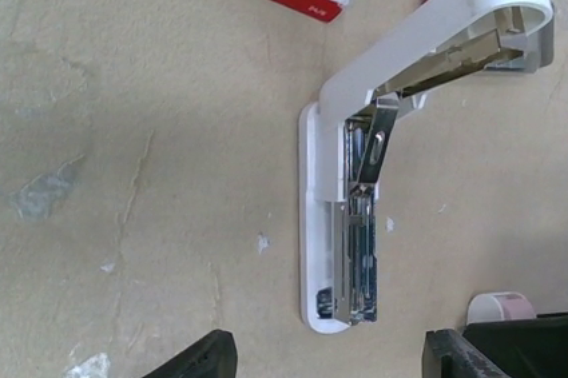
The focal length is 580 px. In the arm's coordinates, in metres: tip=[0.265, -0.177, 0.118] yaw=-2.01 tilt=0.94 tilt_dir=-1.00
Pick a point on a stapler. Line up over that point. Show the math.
Stapler: at (356, 261)
Going straight down, the gripper lands at: (190, 289)
Gap right in the image ≈ 0.061 m
Gap up in the image ≈ 0.011 m
Image right, in the arm's axes = (cos(yaw), sin(yaw)) = (cos(-2.01), sin(-2.01)) = (-0.425, -0.905)
Image up, in the arm's axes = (-sin(yaw), cos(yaw)) = (0.905, -0.425)
Move = gap right × image right + gap up × image up = 0.061 × (-0.425, -0.905) + 0.011 × (0.905, -0.425) = (-0.016, -0.060) m
Target = tip + move = (0.265, -0.177) + (-0.016, -0.060) = (0.249, -0.237) m
Distance to move = √((-0.016)² + (-0.060)²) = 0.062 m
Already lined up (within 0.02 m)? 0.062 ≥ 0.02, so no
